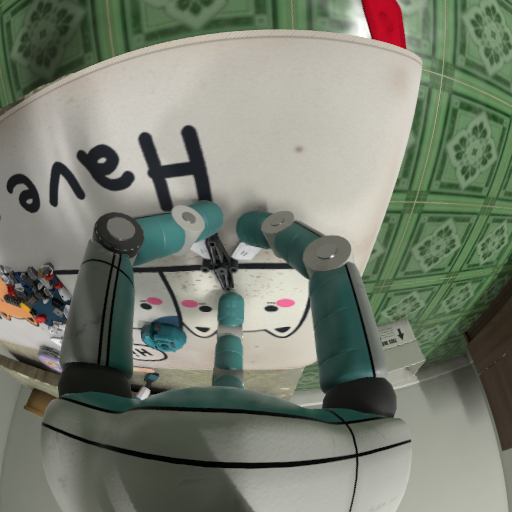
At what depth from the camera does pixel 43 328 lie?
22.9cm

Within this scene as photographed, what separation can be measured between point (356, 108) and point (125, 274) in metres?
0.113

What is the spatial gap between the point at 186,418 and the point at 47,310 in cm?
28.3

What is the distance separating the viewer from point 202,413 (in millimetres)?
25

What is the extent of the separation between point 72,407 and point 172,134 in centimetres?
11.0

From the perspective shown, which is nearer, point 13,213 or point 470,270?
point 13,213

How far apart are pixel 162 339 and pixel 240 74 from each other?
19.4 centimetres

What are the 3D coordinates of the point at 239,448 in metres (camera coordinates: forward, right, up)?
(0.021, -0.002, -0.021)

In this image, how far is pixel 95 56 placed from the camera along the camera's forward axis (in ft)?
0.881

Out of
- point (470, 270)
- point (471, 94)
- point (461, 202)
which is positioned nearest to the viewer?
point (471, 94)

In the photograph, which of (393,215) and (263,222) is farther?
(393,215)

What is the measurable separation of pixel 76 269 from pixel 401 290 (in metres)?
0.839

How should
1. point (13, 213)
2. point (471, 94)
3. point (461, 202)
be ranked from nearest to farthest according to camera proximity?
point (13, 213) < point (471, 94) < point (461, 202)

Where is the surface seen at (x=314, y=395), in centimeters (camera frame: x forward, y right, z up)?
(134.0, 35.9, -85.7)

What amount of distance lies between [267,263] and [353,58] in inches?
4.91

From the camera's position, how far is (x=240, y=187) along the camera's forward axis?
12.3 cm

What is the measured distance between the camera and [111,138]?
0.099m

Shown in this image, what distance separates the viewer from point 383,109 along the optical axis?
0.094m

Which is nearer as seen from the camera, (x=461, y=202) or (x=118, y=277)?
(x=118, y=277)

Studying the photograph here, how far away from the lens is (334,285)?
71 mm

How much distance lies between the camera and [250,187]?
0.403ft

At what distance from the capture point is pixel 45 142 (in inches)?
3.67

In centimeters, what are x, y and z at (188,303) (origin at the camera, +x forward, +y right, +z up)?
(18.7, -5.2, -3.7)
